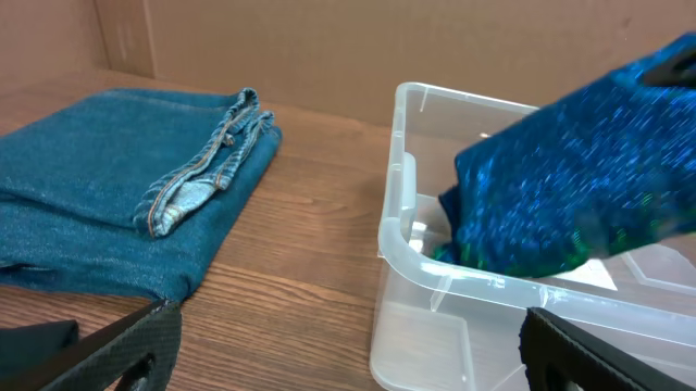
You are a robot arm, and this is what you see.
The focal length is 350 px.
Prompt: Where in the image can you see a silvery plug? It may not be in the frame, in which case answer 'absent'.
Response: absent

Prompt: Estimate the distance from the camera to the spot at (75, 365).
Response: 6.1 centimeters

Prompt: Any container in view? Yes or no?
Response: yes

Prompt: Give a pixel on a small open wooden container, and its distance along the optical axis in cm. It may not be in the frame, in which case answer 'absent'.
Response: absent

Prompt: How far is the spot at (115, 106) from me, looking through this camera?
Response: 44.3 centimeters

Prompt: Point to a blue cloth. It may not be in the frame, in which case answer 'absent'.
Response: (566, 196)

